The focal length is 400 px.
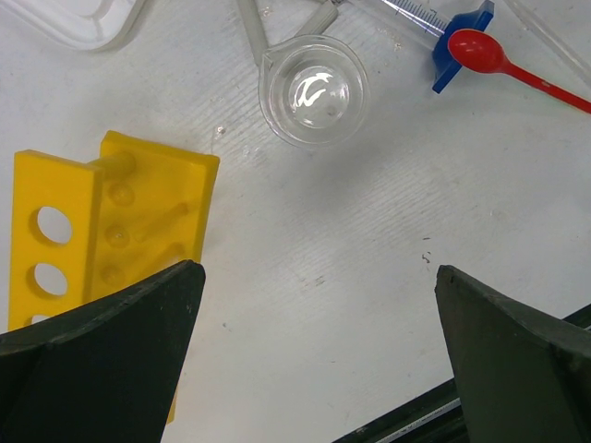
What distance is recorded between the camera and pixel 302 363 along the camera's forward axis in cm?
33.3

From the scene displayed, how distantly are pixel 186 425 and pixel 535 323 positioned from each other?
352 mm

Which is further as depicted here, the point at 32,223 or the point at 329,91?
the point at 329,91

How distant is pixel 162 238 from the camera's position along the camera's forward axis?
29.6 cm

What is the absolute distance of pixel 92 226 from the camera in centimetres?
21.6

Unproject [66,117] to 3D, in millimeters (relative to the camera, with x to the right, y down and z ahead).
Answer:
(-158, -72, 291)

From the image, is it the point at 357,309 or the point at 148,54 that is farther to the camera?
the point at 357,309

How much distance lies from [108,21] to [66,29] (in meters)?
0.03

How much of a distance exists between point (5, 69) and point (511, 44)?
0.34 m

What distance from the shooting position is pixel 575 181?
0.893 feet

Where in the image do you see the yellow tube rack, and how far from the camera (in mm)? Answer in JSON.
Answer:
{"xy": [117, 217], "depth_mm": 293}

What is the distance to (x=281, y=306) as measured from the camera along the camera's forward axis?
12.58 inches

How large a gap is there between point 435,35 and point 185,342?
9.35 inches

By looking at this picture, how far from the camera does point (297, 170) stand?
0.29m

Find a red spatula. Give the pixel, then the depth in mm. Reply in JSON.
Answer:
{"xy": [534, 78], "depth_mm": 227}

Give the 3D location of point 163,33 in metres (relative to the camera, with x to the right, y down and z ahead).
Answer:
(-0.085, -0.123, 0.270)

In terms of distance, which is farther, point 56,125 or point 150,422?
point 56,125

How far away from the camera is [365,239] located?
11.74 inches

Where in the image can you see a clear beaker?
(315,91)

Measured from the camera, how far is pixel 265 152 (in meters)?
0.29
